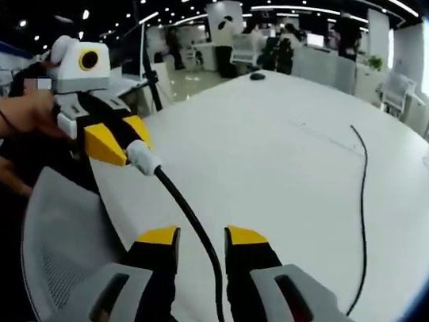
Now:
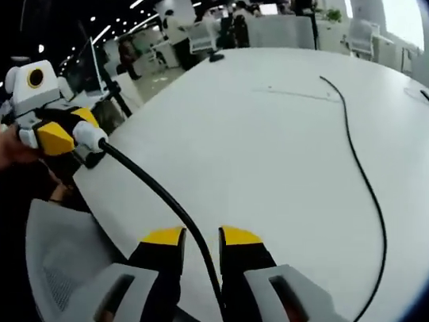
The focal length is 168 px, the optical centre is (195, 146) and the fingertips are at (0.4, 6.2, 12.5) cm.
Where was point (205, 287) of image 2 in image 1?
[195, 287]
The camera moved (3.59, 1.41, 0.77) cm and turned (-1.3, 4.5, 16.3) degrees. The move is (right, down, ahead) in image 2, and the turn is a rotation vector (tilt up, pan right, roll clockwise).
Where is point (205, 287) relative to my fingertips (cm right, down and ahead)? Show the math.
Match in image 1: (195, 287)
Lens distortion: too large to triangulate
Depth ≈ 17.5 cm
Right of the camera ≈ 1.5 cm
Down from the camera ≈ 19.9 cm
Offset = (right, down, depth) − fingertips = (1.5, 19.9, 17.5) − (0.4, 6.2, 12.5) = (1.1, 13.7, 5.0) cm
Would the fingertips close on that exact spot? no
